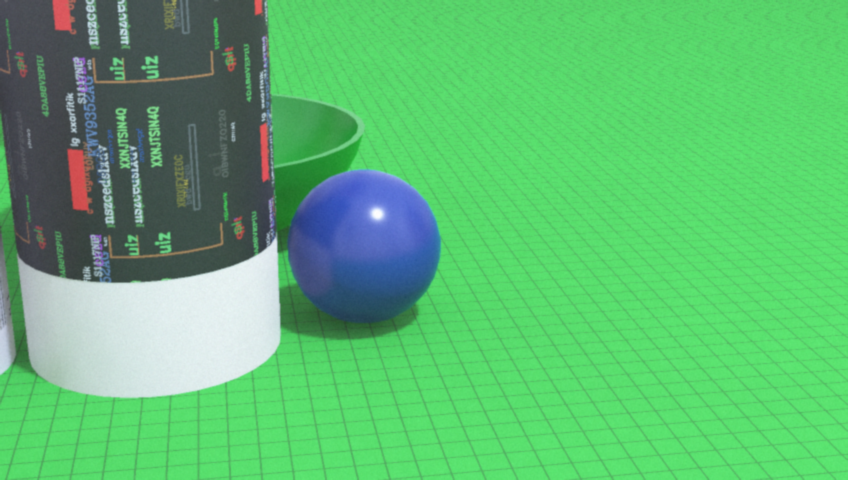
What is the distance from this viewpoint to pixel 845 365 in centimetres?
40.8

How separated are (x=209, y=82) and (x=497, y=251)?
191mm

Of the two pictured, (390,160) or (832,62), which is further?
(832,62)

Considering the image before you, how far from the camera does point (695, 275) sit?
0.489 metres

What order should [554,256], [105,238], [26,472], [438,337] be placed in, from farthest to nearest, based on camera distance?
1. [554,256]
2. [438,337]
3. [105,238]
4. [26,472]

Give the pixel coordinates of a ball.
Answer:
(364, 246)

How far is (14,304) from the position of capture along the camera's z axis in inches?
17.98

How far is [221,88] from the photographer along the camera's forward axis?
36.4 centimetres

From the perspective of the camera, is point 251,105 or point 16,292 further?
point 16,292

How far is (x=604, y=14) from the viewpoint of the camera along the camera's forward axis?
3.805 ft

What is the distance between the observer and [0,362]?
398 millimetres

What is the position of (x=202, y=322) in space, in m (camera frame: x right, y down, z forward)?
(-0.072, 0.027, 0.382)

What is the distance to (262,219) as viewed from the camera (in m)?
0.395

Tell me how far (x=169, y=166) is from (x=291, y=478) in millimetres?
102

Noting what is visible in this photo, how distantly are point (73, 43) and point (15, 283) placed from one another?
165mm

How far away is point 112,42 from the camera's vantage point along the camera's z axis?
0.345 m

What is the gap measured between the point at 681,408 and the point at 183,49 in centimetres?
19.2

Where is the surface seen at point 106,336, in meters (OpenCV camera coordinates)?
(-0.101, 0.031, 0.377)
